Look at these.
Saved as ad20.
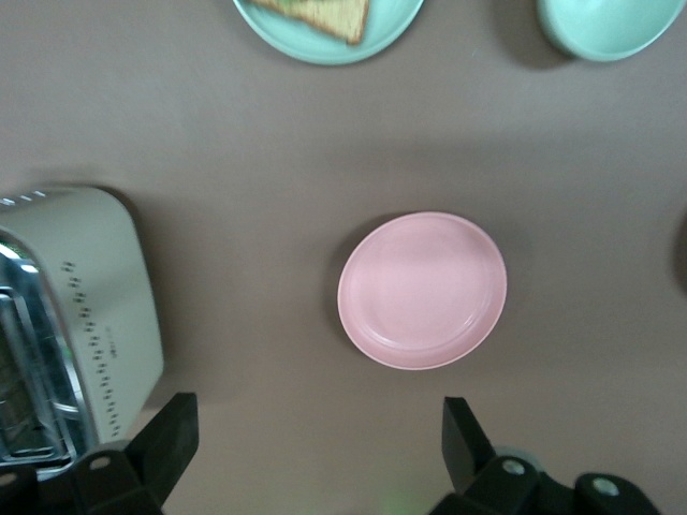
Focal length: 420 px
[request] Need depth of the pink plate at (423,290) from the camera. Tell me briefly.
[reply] Around 19.8 inches.
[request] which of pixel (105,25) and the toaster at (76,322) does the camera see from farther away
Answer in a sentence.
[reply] Pixel (105,25) is more distant.
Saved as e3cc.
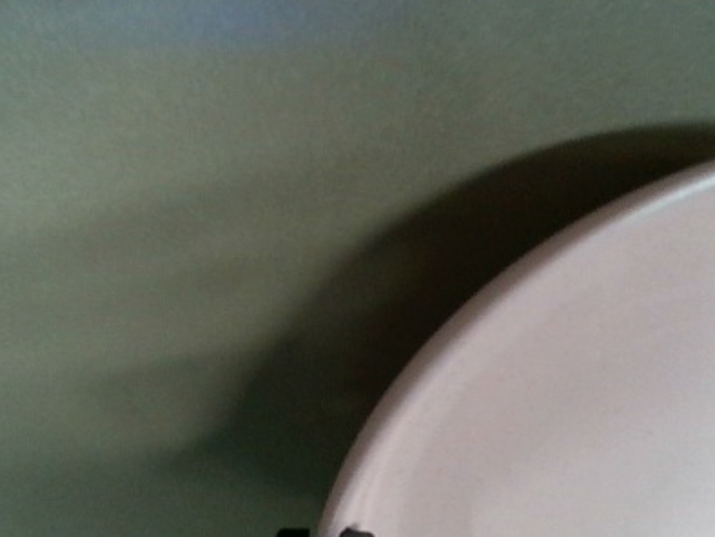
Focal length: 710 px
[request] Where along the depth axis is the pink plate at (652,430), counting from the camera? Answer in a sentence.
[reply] The pink plate at (652,430) sits about 6.6 inches away.
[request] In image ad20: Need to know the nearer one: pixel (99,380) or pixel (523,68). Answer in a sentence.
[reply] It looks like pixel (99,380) is nearer.
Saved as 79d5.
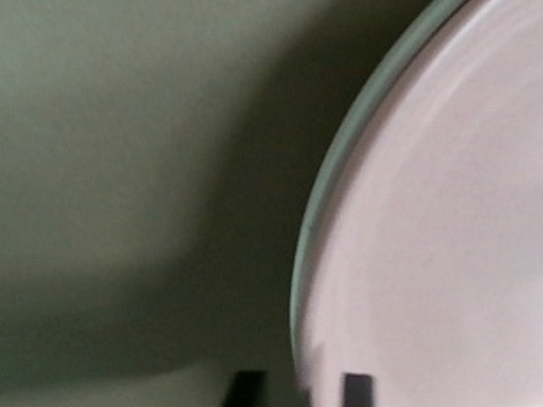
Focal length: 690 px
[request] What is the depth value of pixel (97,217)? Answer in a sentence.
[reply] Pixel (97,217) sits about 6.2 inches away.
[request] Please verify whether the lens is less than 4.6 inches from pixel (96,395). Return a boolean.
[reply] False
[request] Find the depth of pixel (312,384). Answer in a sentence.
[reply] The depth is 6.3 inches.
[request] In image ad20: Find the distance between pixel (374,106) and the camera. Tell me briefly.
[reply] About 17.0 inches from the camera.
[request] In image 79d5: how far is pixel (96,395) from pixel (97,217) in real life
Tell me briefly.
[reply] Around 2.1 inches, point to point.
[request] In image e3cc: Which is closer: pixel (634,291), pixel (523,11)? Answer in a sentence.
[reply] The closer one is pixel (523,11).
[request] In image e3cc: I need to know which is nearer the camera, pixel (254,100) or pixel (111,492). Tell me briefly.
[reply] Pixel (254,100), it seems.
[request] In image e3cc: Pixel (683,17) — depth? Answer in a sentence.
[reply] It's about 4.8 inches away.
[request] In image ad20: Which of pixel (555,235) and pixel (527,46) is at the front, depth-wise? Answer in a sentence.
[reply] The nearer one is pixel (527,46).
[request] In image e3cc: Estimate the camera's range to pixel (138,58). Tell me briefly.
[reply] 4.3 inches, roughly.
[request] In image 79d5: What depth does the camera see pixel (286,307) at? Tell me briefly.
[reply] Maybe 7.1 inches.
